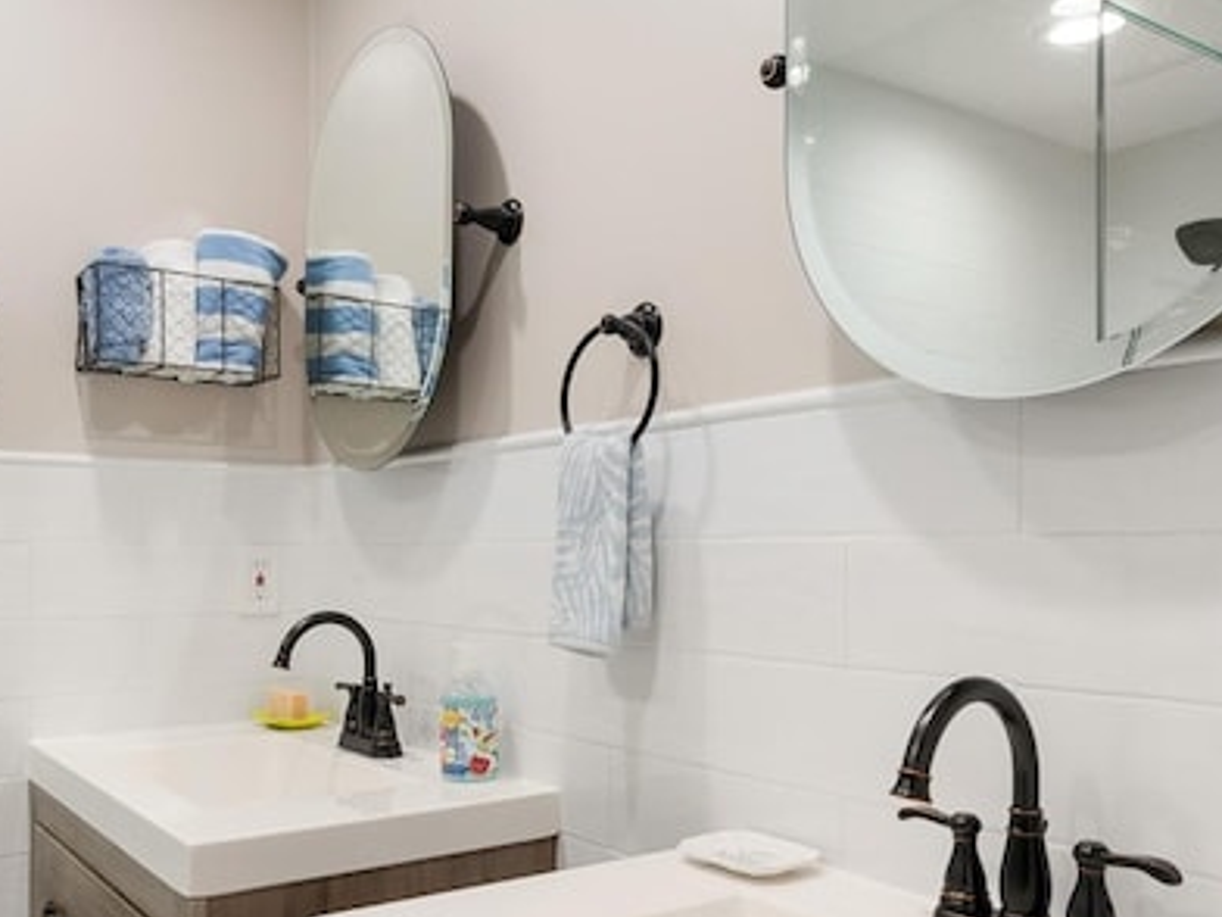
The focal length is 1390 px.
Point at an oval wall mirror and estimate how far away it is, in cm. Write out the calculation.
Location: (378, 251)
Edges: (363, 466), (394, 26)
Apparent size = √((394 - 363)² + (466 - 26)²) = 441 px
True size ≈ 70.4 cm
Depth = focal length · true size / apparent size = 1390 · 70.4 / 441 = 221.9 cm
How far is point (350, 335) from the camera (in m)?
2.251
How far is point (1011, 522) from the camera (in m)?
1.347
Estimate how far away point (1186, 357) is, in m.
1.219
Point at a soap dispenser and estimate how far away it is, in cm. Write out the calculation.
Location: (469, 725)
Edges: (462, 650), (469, 781)
Apparent size = √((469 - 462)² + (781 - 650)²) = 131 px
True size ≈ 17.7 cm
Depth = focal length · true size / apparent size = 1390 · 17.7 / 131 = 187.8 cm
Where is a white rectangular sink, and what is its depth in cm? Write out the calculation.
Location: (272, 806)
Edges: (29, 775), (559, 824)
Apparent size = √((559 - 29)² + (824 - 775)²) = 532 px
True size ≈ 67.4 cm
Depth = focal length · true size / apparent size = 1390 · 67.4 / 532 = 176.1 cm
